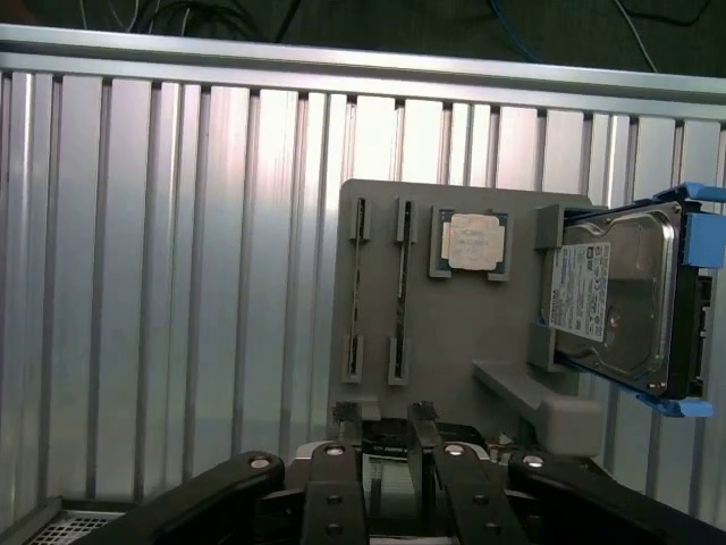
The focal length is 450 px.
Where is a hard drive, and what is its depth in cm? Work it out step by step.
Location: (624, 305)
Endpoints: (626, 208), (626, 386)
Apparent span = 386 - 208 = 178 px
Actual span ~ 10.4 cm
Distance = focal length * actual span / apparent span = 450 * 10.4 / 178 = 26.3 cm
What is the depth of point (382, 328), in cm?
36.2
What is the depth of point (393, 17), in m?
1.183
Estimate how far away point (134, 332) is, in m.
0.366
